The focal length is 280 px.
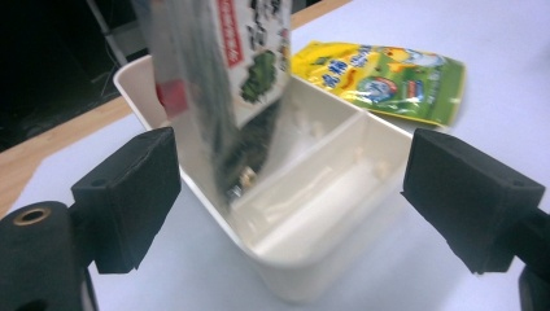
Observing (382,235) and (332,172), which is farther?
(332,172)

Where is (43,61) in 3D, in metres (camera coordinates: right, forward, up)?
(-1.078, 1.304, 0.438)

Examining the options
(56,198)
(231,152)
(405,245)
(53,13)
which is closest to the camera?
(231,152)

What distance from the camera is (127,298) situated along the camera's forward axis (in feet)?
0.63

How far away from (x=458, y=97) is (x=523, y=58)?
149 mm

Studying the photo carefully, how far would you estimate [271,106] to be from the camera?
19.0 centimetres

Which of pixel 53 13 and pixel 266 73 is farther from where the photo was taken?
pixel 53 13

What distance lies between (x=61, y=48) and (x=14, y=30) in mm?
161

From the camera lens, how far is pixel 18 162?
1.143 ft

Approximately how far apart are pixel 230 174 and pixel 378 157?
12.2 centimetres

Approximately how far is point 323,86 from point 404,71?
8.9 cm

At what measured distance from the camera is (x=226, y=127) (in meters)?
0.16

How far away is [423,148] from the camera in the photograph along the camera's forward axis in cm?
8.7

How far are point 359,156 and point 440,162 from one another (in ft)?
0.53

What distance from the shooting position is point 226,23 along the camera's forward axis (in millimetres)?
136

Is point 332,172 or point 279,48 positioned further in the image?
point 332,172

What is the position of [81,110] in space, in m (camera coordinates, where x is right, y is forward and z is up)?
(-1.039, 1.503, 0.238)

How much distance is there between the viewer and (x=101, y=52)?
1500 millimetres

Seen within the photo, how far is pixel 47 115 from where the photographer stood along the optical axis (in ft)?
4.74

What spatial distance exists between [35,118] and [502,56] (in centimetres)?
184.7

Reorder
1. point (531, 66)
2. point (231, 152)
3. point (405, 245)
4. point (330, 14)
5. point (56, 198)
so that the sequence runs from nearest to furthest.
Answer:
point (231, 152) < point (405, 245) < point (56, 198) < point (531, 66) < point (330, 14)

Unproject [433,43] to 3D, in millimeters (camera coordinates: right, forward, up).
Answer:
(222, 386, 155)

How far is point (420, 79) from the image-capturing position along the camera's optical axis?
29.2 cm
